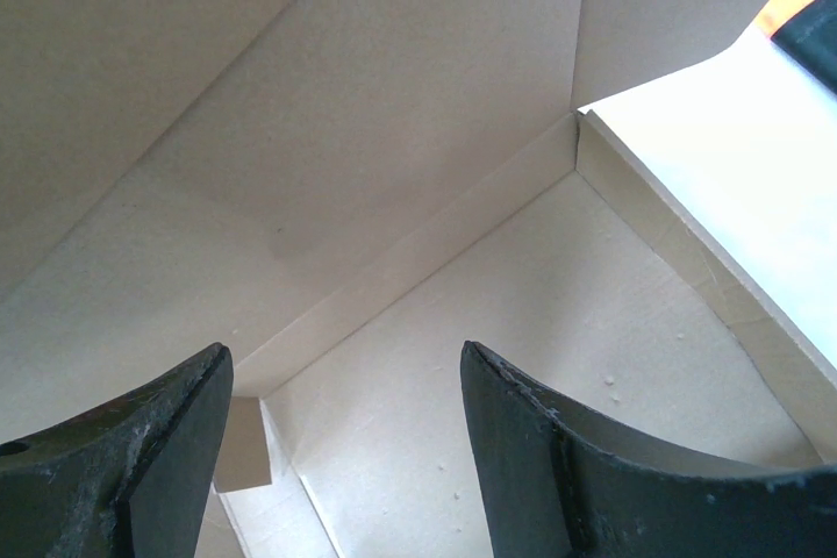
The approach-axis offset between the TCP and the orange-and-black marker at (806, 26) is 15.3 centimeters.
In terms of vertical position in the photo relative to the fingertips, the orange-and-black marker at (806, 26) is further up.
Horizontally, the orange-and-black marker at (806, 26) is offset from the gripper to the right.
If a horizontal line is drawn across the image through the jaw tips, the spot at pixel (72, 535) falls below it.
